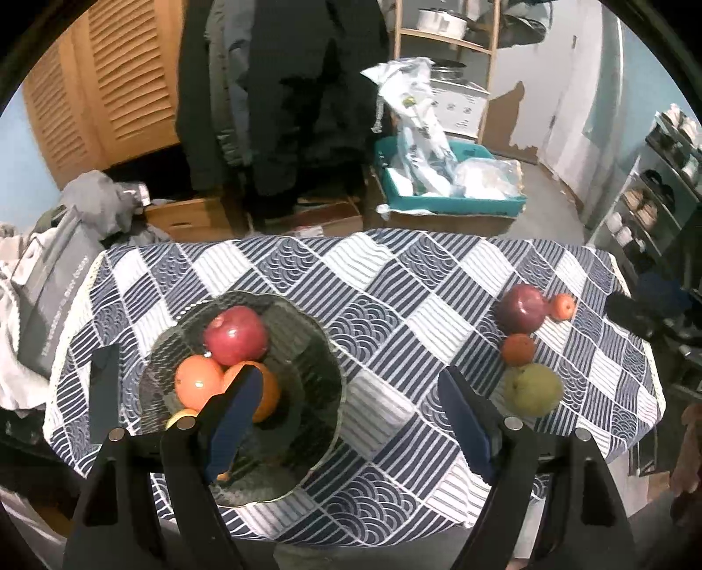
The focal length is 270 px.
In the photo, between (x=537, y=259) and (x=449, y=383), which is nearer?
(x=449, y=383)

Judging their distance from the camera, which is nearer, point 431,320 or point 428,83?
point 431,320

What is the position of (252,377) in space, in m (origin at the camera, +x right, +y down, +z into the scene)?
(-0.038, 0.032, 0.097)

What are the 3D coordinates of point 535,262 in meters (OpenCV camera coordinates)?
(0.327, -0.059, 0.390)

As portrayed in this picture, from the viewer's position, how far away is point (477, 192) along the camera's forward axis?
54.9 centimetres

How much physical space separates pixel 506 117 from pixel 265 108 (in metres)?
1.612

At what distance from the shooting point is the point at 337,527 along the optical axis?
18.8cm

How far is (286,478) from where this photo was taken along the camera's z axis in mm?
227

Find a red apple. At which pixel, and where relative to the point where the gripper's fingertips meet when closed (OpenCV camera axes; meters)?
[237,335], offset (-0.118, 0.007, 0.135)

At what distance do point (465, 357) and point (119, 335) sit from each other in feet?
1.672

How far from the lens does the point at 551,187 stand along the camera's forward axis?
4.248 feet

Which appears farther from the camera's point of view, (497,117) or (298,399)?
(497,117)

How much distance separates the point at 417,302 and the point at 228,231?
2.350 ft

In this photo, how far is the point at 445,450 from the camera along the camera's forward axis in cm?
23.3

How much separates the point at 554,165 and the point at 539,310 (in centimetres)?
181.2

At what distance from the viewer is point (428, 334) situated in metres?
0.317

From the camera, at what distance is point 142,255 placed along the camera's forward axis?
0.372 metres

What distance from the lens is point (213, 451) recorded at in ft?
0.205

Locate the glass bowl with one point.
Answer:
(306,346)
